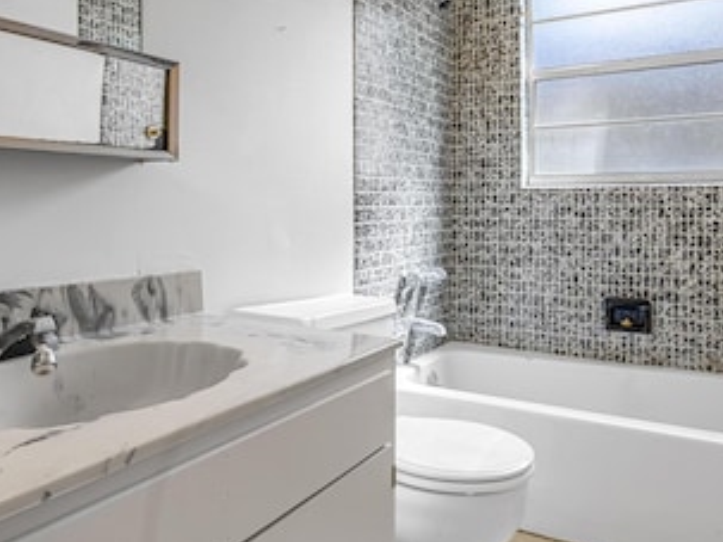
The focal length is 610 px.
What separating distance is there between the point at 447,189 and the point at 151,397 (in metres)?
1.99

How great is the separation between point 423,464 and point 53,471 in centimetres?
101

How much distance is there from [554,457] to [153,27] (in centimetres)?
174

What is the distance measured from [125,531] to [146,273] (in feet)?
2.71

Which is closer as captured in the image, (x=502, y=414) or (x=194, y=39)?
(x=194, y=39)

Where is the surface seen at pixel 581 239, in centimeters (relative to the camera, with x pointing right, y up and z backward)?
(99, 15, -266)

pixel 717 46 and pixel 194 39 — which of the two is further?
pixel 717 46

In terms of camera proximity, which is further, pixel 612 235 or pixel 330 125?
pixel 612 235

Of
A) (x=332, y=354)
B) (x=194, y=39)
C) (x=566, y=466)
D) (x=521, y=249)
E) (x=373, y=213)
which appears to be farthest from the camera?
(x=521, y=249)

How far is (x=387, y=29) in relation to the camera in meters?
2.38

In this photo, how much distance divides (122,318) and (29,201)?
334 mm

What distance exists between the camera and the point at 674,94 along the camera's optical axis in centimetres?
248

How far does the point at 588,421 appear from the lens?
1.96m

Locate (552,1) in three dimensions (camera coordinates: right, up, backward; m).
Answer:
(0.92, 1.29, -2.69)

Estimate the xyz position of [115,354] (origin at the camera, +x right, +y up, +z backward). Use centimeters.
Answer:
(-48, -15, -127)

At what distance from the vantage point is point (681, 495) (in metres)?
1.84

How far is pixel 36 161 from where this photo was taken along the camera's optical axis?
1272mm

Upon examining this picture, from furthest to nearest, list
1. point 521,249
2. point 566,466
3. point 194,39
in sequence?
point 521,249, point 566,466, point 194,39

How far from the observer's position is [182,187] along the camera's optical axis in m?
1.59

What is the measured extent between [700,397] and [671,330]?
27cm

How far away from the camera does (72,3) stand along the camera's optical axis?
49.9 inches

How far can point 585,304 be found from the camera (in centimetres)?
268

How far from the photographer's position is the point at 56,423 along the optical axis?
1.19 metres
